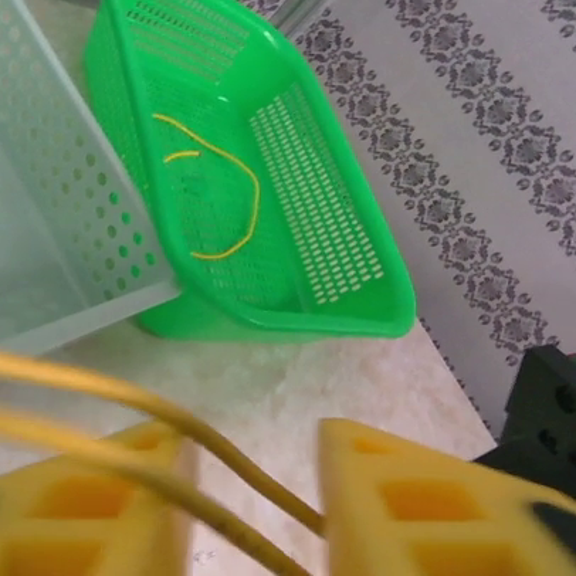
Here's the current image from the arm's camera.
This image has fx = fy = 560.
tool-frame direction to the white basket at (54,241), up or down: down
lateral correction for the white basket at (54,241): left
